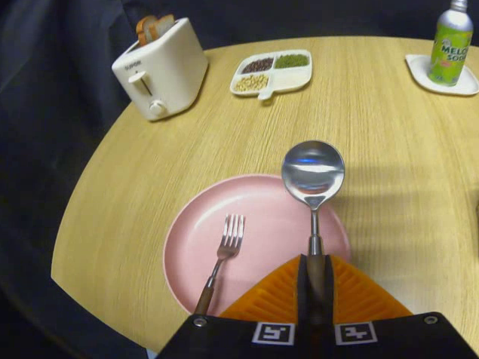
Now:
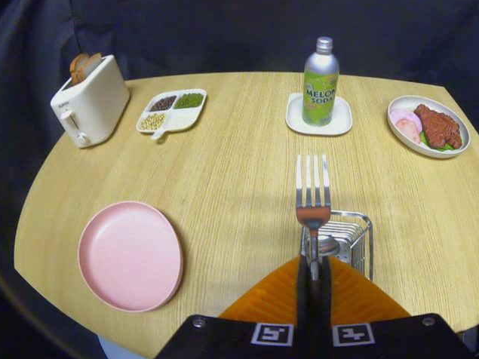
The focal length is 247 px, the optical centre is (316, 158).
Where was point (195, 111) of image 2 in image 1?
[305, 70]
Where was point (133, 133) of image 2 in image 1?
[226, 97]
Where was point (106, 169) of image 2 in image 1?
[194, 142]
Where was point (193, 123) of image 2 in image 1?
[307, 81]
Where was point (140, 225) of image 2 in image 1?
[271, 203]
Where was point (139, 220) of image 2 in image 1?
[270, 197]
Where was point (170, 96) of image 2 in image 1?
[263, 58]
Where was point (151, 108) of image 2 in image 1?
[244, 70]
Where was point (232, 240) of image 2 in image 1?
[400, 210]
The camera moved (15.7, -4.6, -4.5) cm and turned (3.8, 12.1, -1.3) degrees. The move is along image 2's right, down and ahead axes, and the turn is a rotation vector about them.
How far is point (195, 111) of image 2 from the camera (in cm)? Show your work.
In image 1: (305, 70)
Lens distortion: too large to triangulate
Estimated depth ≈ 49.8 cm
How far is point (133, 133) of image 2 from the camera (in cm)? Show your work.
In image 1: (226, 97)
Lens distortion: too large to triangulate
Estimated depth ≈ 46.1 cm
